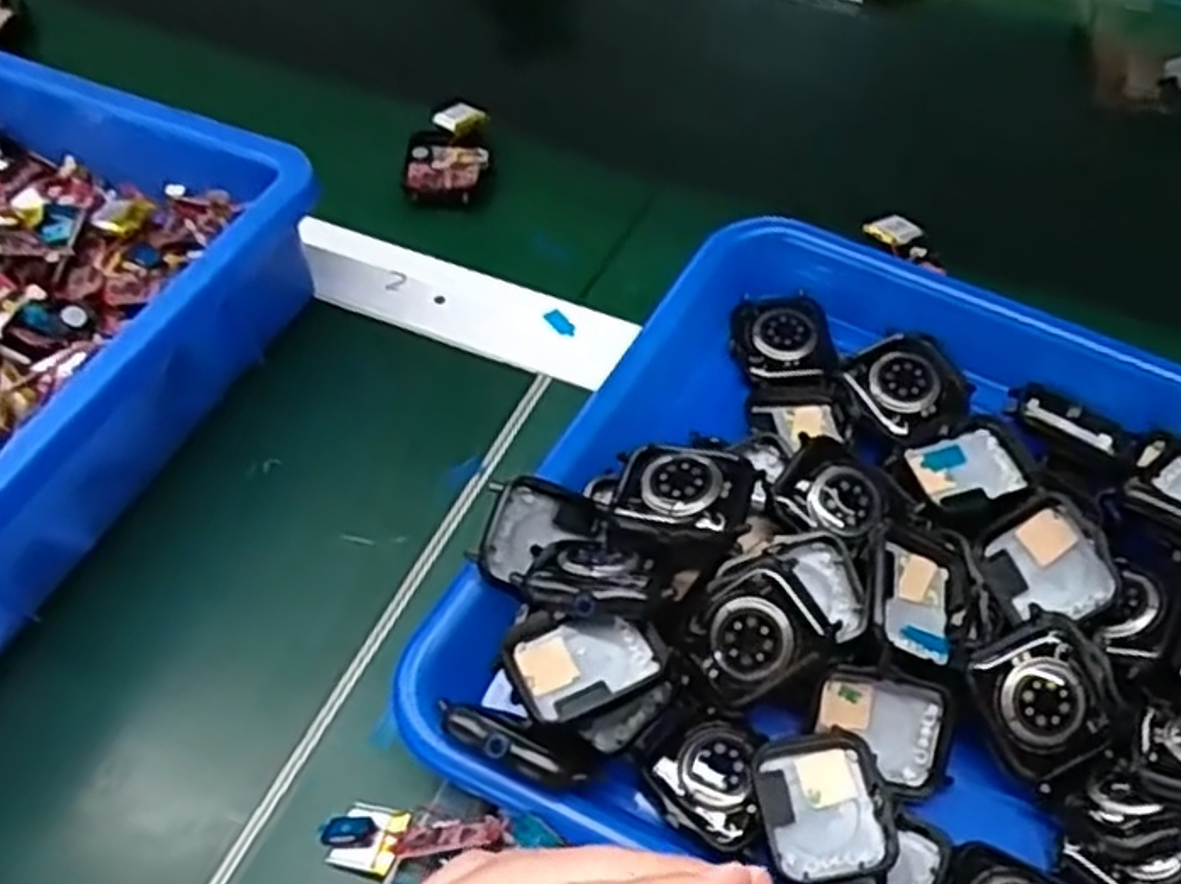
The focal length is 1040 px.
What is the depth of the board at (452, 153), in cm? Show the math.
Opposite edges: (454, 101), (454, 206)
Actual size ≈ 4.7 cm
Size in the image = 206 - 101 = 105 px
Depth = focal length · actual size / size in the image = 1040 · 4.7 / 105 = 46.6 cm
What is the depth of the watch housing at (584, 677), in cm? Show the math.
Opposite edges: (504, 665), (666, 665)
Actual size ≈ 4.6 cm
Size in the image = 666 - 504 = 162 px
Depth = focal length · actual size / size in the image = 1040 · 4.6 / 162 = 29.5 cm
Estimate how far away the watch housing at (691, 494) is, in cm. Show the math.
Opposite edges: (613, 495), (753, 495)
Actual size ≈ 4.3 cm
Size in the image = 753 - 613 = 140 px
Depth = focal length · actual size / size in the image = 1040 · 4.3 / 140 = 31.9 cm
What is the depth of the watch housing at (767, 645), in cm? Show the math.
Opposite edges: (697, 669), (809, 594)
Actual size ≈ 3.9 cm
Size in the image = √((809 - 697)² + (669 - 594)²) = 135 px
Depth = focal length · actual size / size in the image = 1040 · 3.9 / 135 = 30.0 cm
